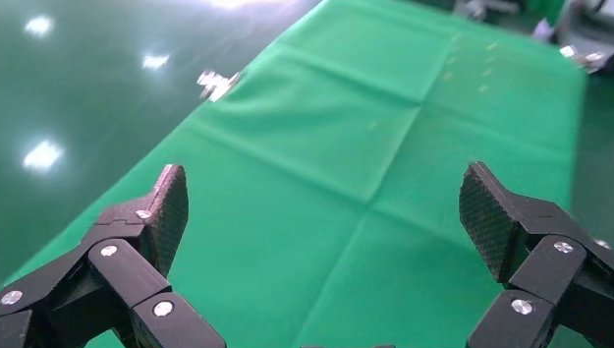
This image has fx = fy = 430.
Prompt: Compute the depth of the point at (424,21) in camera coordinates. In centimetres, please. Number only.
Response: 99.5

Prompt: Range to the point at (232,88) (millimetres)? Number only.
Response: 759

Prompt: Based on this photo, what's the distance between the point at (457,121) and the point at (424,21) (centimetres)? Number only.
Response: 34.2

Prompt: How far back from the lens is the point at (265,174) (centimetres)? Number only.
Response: 64.1

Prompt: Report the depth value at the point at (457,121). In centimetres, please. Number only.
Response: 77.7

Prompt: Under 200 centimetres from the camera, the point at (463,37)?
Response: yep

